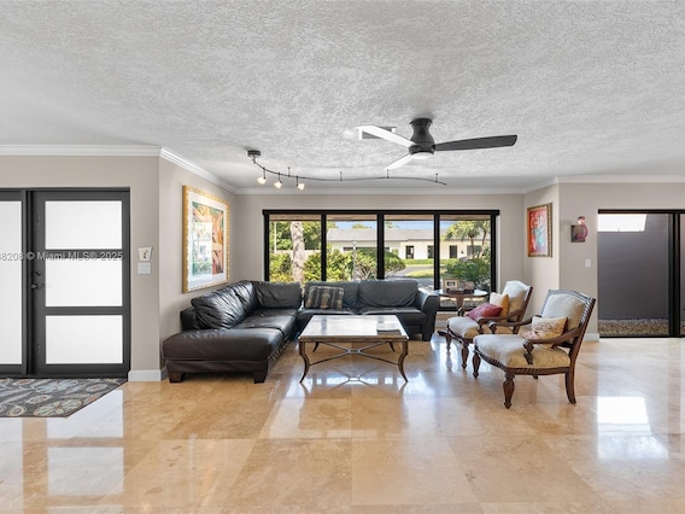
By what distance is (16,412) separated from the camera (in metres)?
3.21

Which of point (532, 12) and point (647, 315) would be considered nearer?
point (532, 12)

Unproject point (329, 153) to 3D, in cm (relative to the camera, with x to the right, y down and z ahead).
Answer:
(-14, -119, 416)

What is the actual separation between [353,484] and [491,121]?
297cm

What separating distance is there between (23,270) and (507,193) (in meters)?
7.14

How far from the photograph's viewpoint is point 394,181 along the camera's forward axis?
19.1ft

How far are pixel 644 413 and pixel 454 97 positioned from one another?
3039 mm

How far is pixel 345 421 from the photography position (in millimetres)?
2887

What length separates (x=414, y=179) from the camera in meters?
5.68

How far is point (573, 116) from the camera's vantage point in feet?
9.81

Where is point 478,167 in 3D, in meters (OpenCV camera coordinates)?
(1.87, -1.23, 4.87)

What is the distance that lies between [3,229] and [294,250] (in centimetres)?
395

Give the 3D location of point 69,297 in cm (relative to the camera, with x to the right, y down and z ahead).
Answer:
(-304, 45, 412)

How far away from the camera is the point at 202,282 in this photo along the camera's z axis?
501 cm

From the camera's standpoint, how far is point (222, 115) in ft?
9.98

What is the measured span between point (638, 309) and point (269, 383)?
693cm

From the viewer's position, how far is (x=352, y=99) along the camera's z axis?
8.79 feet

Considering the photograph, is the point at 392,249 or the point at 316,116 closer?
the point at 316,116

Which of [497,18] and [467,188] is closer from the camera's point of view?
[497,18]

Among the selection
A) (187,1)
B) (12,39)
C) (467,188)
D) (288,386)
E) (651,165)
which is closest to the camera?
(187,1)

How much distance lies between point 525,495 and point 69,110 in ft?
13.8

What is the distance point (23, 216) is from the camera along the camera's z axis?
410cm

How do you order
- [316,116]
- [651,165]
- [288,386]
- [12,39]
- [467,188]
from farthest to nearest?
[467,188] → [651,165] → [288,386] → [316,116] → [12,39]
